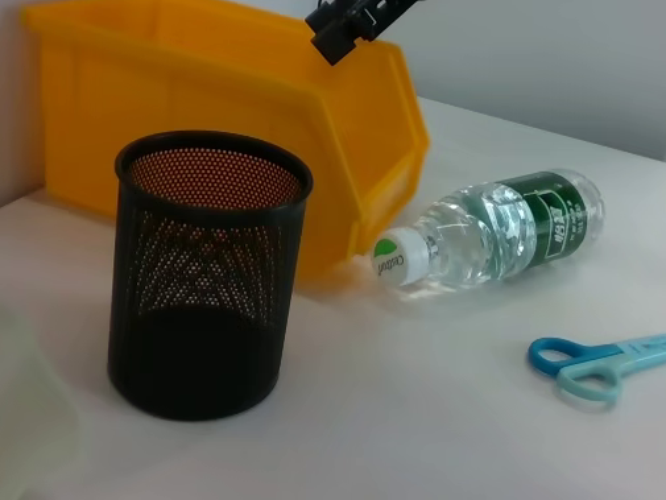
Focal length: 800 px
how long is the pen holder
[metres] Leave out the unit. -> 0.127
What's the bottle's width, in metres? Leave out the unit. -> 0.059
How far does the bin at x=154, y=58 lie from the point of view of this shot, in metres? Leave out the unit. -> 0.431
How distant is the scissors at x=608, y=362 from the pen holder at x=183, y=288, in metres? Leave out the unit. -> 0.236
The pen holder width, in metres? Leave out the unit. -> 0.074
Can you tell me whether the bottle or the pen holder is closer to the camera? -> pen holder
How far is the scissors from where the picture was taken, in metres? Leave out the unit. -> 0.430
